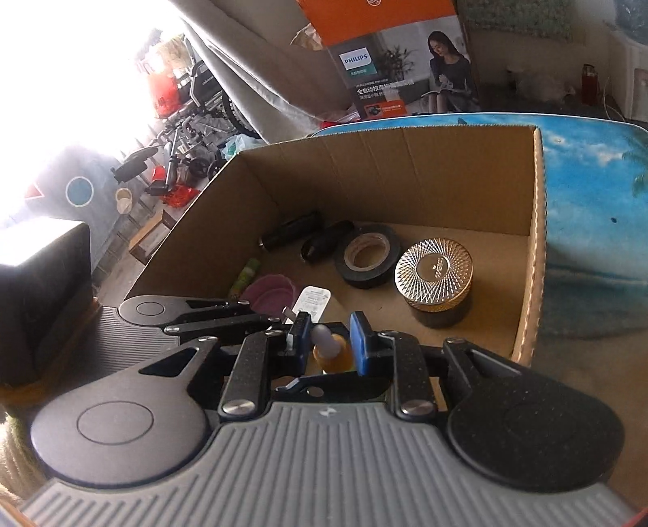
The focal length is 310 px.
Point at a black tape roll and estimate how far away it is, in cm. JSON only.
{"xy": [374, 235], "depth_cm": 31.3}
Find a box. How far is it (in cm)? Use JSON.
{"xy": [471, 185], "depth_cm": 23.2}
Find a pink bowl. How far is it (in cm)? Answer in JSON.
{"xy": [271, 293], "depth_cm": 33.4}
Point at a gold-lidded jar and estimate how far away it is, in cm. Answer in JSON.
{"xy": [433, 275], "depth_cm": 21.6}
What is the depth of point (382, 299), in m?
0.28
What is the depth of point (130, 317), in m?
0.16
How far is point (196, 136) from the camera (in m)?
1.65
